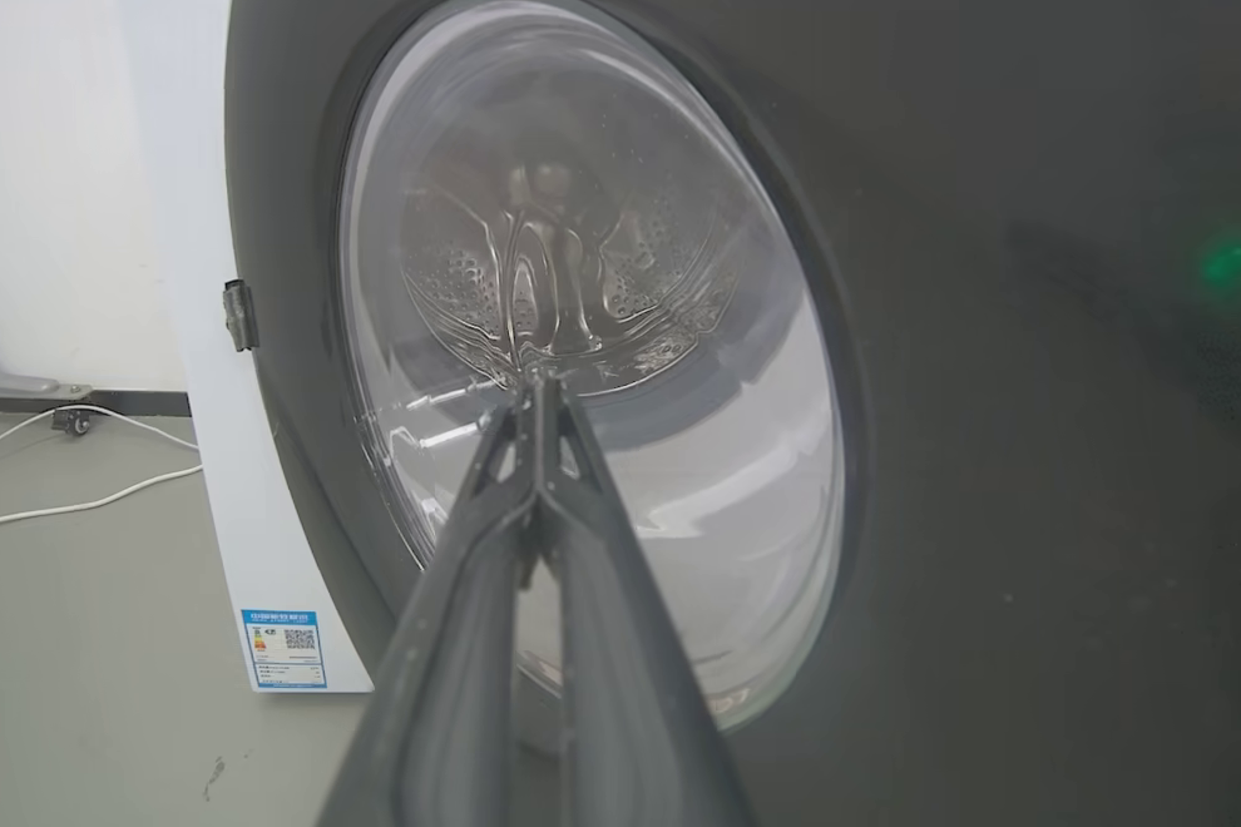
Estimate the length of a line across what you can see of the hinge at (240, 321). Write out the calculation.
True span: about 4.8 cm
Opposite edges: (234, 280), (245, 350)
Span in the image = sqrt((245 - 234)^2 + (350 - 280)^2) = 71 px
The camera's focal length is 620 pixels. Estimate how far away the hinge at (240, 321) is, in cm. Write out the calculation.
Depth = focal length * true span / span in the image = 620 * 4.8 / 71 = 41.9 cm
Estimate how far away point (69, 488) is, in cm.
94.7
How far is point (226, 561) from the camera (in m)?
0.540
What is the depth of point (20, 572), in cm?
78.6
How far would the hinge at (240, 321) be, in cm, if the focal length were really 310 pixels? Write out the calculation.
Depth = focal length * true span / span in the image = 310 * 4.8 / 71 = 21.0 cm
